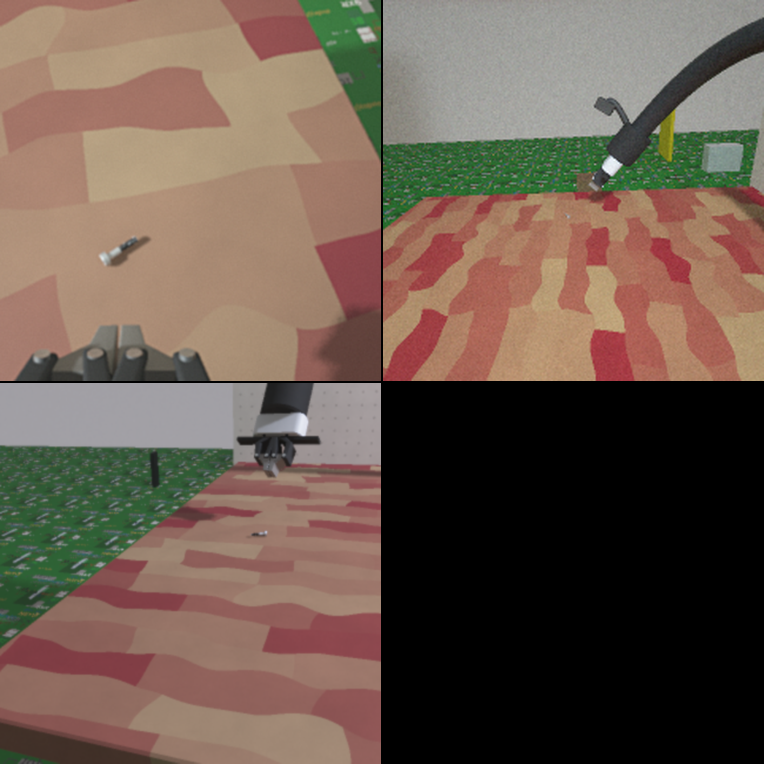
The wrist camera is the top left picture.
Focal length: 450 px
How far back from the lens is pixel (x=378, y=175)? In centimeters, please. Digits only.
27.5
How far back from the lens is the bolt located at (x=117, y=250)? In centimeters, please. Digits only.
24.1
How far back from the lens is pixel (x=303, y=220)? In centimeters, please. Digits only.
26.0
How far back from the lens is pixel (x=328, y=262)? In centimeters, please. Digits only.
25.0
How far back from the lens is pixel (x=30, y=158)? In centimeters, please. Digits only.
27.1
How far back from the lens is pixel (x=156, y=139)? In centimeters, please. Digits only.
28.1
